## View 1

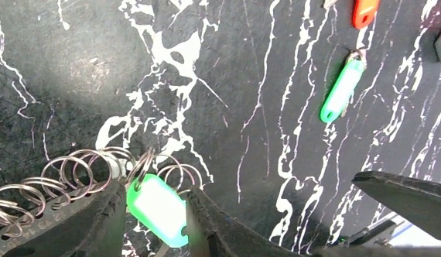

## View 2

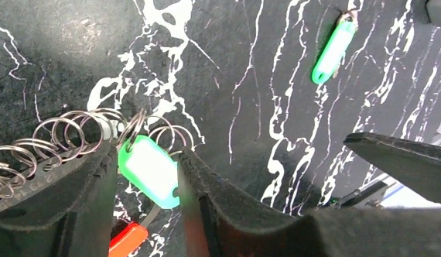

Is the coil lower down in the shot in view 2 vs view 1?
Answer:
no
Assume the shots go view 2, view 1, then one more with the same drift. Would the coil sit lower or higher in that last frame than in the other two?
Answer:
lower
